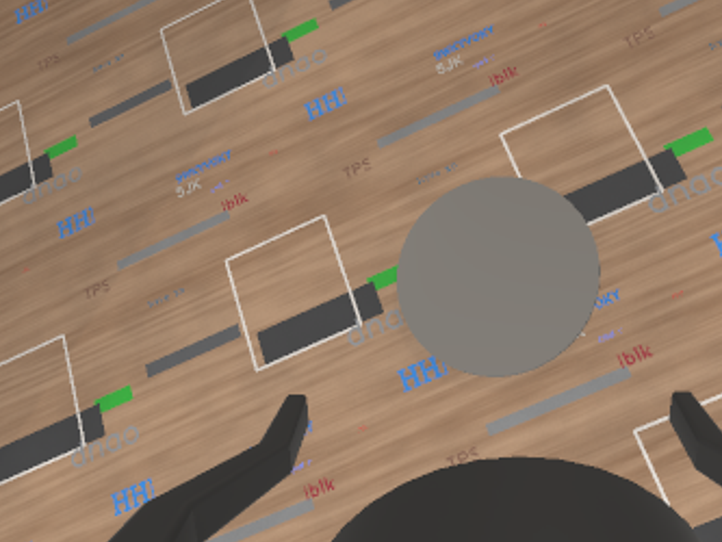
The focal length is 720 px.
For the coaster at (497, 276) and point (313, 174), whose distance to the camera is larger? Point (313, 174).
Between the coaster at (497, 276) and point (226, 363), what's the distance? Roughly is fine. 6 inches.
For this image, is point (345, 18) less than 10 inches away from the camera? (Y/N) N.
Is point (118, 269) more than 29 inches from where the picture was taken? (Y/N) N.
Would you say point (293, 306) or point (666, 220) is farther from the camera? Point (293, 306).
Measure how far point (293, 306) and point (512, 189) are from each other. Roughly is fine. 5 inches.
